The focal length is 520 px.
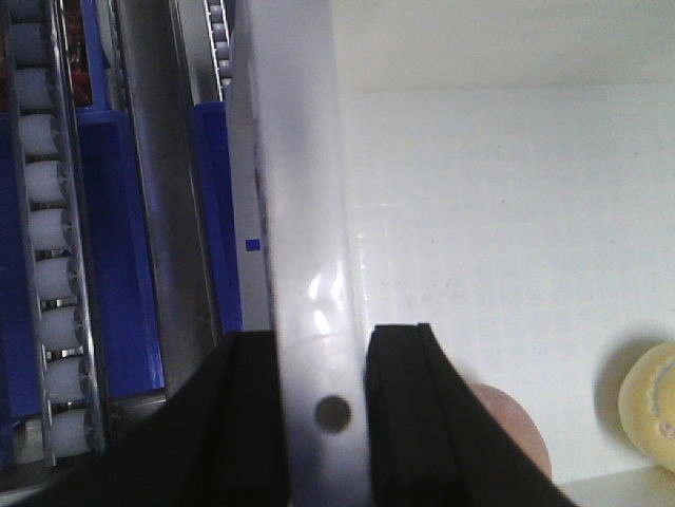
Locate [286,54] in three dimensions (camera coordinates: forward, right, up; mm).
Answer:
(96, -7, 33)

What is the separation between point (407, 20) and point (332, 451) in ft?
0.692

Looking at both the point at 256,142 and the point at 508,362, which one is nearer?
the point at 256,142

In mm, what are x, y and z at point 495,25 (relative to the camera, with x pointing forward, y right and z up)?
(268, 87, 105)

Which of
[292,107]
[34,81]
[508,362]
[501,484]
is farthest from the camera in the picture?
[34,81]

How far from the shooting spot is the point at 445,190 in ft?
1.081

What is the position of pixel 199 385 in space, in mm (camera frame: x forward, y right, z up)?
(88, -21, -26)

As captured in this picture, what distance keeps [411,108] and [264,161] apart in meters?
0.257

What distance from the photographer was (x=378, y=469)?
0.080 meters

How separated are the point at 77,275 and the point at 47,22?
0.193m

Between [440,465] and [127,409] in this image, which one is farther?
[127,409]

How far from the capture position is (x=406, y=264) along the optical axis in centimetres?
32.9

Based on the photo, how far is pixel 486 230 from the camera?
0.334 metres

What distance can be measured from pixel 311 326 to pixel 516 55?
274mm

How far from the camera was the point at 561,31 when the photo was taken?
286 millimetres

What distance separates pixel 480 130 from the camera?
0.335 m

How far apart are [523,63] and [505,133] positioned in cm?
4.3

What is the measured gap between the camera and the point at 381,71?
0.301 metres

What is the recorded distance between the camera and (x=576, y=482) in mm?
335

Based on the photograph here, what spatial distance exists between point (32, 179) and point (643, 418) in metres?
0.421

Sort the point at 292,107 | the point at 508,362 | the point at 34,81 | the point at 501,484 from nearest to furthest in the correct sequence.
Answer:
the point at 501,484 → the point at 292,107 → the point at 508,362 → the point at 34,81

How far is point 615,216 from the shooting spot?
358 mm
